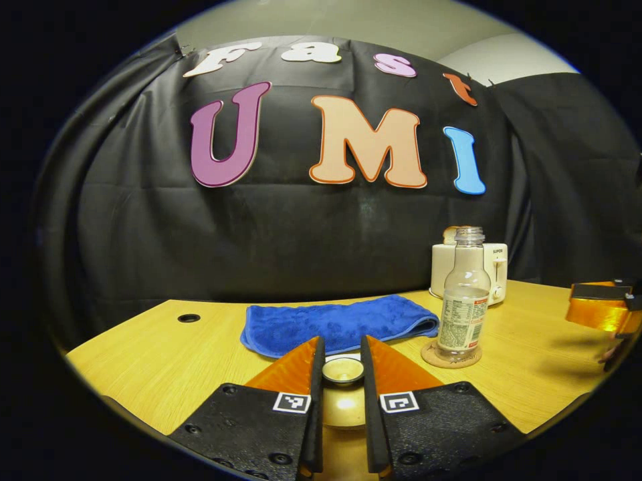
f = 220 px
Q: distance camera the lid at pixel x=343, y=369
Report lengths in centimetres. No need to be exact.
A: 10 cm
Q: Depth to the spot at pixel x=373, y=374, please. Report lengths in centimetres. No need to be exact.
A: 9 cm
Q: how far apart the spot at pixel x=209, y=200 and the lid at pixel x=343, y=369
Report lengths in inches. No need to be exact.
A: 21 in
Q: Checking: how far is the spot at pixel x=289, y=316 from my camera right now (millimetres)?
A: 347 mm
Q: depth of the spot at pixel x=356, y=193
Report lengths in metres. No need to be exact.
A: 0.52 m
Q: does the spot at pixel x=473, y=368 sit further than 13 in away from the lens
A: No
